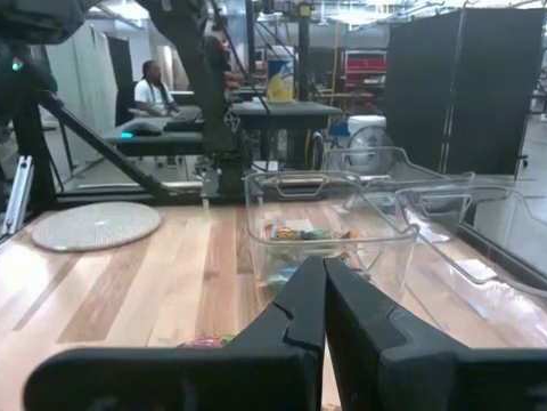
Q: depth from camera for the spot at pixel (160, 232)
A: 62.4 centimeters
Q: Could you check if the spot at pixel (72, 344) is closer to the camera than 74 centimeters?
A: Yes
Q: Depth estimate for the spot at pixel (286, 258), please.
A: 45.7 centimeters
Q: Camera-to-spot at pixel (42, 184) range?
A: 70.9 centimeters
